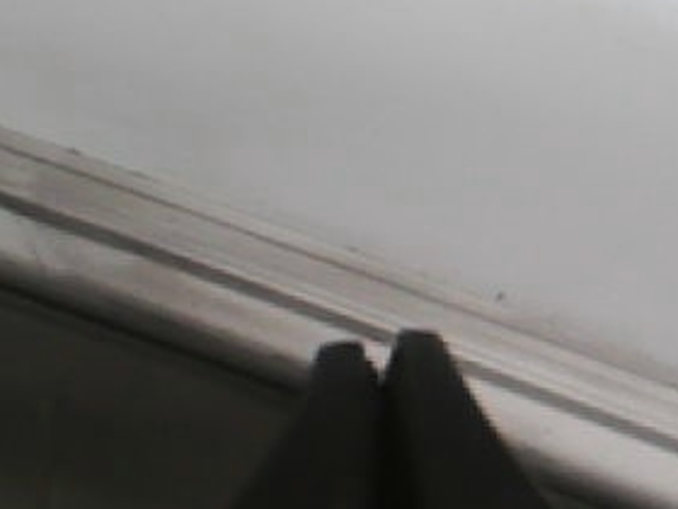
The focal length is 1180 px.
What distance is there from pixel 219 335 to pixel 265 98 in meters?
0.04

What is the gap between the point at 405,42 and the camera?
179mm

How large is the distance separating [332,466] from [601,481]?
88mm

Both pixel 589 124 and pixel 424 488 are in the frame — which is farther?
pixel 589 124

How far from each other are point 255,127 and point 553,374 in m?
0.06

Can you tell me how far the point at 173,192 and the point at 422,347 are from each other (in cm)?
7.4

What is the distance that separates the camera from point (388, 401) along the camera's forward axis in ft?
0.33

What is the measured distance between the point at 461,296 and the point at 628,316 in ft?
0.08

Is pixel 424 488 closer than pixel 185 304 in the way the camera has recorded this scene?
Yes

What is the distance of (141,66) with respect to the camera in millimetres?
179

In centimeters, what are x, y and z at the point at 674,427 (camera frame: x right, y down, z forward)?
(4.7, 2.4, 17.0)

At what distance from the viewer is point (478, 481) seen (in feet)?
0.29

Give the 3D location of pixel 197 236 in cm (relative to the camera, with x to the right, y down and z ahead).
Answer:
(-2.0, -0.3, 17.3)

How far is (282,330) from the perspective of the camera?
6.72 inches

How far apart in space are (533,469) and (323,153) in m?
0.05

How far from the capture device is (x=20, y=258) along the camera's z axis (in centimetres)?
17.2

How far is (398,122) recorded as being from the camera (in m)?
0.18

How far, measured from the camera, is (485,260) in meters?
0.18

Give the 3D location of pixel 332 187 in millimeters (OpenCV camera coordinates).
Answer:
(-1, -10, 177)

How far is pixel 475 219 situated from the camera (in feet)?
0.58
